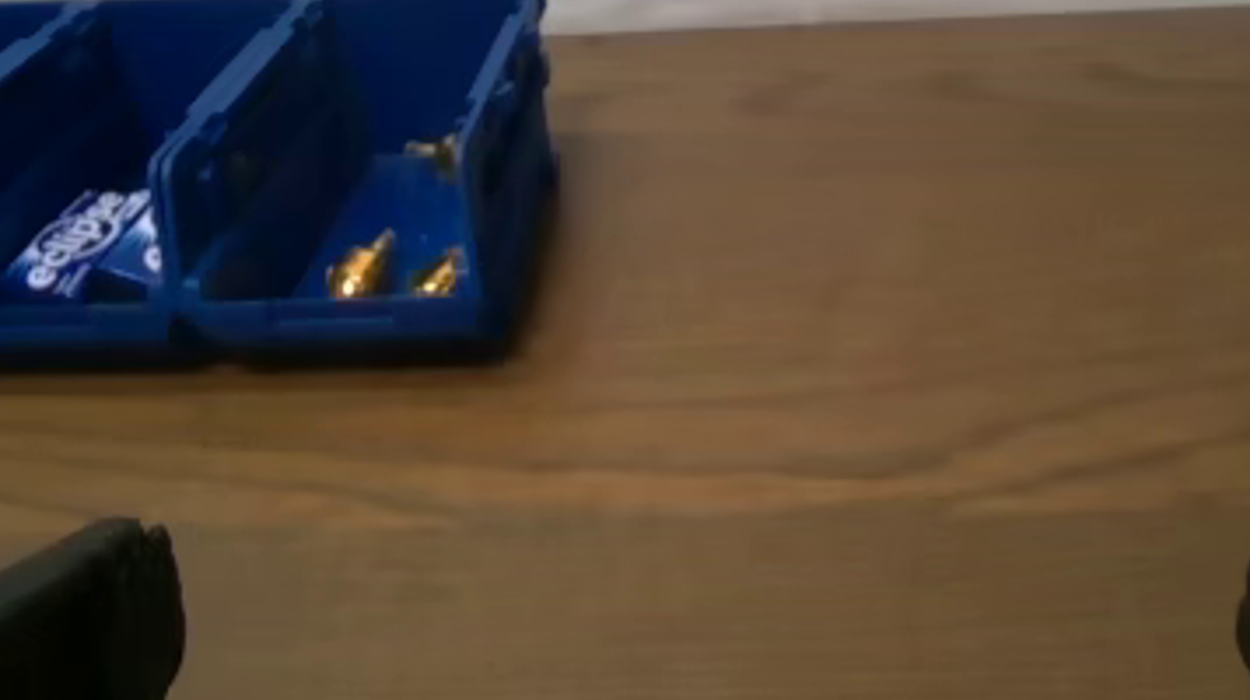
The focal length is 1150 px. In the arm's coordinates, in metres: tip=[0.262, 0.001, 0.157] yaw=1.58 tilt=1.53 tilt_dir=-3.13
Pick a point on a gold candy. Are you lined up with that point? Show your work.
Gold candy: at (358, 274)
Where the gripper would land if lowered vertically: below the picture
Gap right in the picture ~ -0.143 m
Gap up in the picture ~ 0.258 m
Picture right, in the arm's axes = (cos(yaw), sin(yaw)) = (cos(1.58), sin(1.58)) = (-0.009, 1.000)
Picture up, in the arm's axes = (-sin(yaw), cos(yaw)) = (-1.000, -0.009)
Move = gap right * picture right + gap up * picture up = -0.143 * (-0.009, 1.000) + 0.258 * (-1.000, -0.009) = (-0.257, -0.145) m
Goal = tip + move = (0.262, 0.001) + (-0.257, -0.145) = (0.005, -0.144) m
Distance to move = sqrt((-0.257)**2 + (-0.145)**2) = 0.295 m
Lined up (within 0.02 m)? 0.295 >= 0.02, so no
